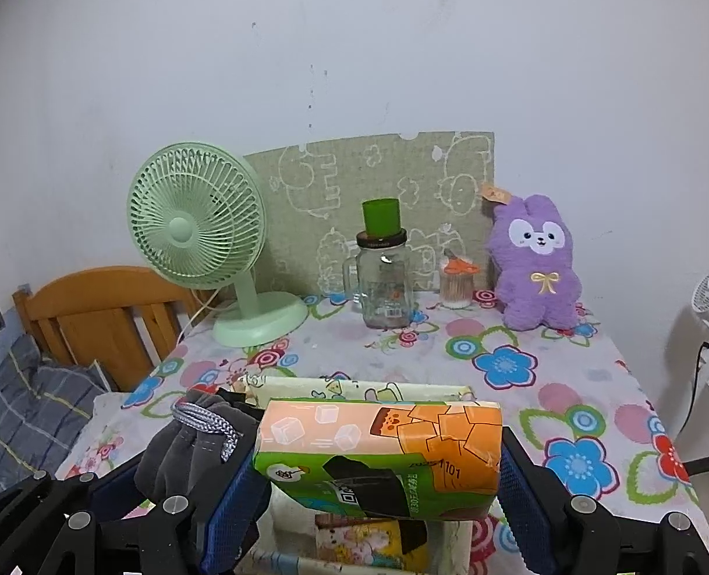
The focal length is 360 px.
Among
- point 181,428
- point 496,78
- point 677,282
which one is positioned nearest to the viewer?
point 181,428

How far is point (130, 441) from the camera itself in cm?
36.2

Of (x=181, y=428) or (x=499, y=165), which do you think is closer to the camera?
(x=181, y=428)

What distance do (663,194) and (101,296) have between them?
1.293 m

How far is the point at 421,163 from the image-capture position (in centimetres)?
56.8

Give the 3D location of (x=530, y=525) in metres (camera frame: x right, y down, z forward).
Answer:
(0.042, 0.056, 0.064)

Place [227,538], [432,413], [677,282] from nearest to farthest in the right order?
1. [227,538]
2. [432,413]
3. [677,282]

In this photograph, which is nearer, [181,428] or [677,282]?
[181,428]

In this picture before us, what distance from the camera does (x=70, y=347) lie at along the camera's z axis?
91.6cm

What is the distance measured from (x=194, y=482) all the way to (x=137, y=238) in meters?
0.471

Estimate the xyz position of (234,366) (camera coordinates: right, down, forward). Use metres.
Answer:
(-0.176, 0.111, 0.495)

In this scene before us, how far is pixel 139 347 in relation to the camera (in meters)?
0.839

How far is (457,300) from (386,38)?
46.3 cm

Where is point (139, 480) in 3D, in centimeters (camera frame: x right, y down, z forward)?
(-8.4, 6.9, 10.4)

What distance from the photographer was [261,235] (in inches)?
18.35

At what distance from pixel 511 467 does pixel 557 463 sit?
25.7cm

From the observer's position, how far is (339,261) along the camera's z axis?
666mm

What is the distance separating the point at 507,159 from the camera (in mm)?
533

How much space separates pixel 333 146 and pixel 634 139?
0.539 m

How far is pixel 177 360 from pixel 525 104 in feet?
2.324

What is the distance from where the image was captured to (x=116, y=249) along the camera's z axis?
2.428 ft

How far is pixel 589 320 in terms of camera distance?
1.578ft

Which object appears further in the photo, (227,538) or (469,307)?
(469,307)
